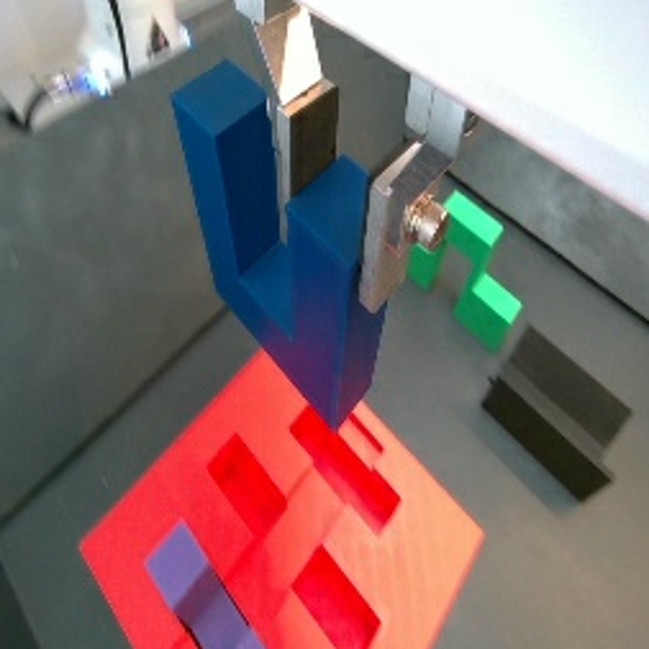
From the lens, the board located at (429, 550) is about 32 cm away.
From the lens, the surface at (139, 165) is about 41 cm away.
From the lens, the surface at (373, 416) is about 37 cm away.
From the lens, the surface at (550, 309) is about 52 cm away.
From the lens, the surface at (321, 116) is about 14 cm away.
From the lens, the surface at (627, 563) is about 38 cm away.
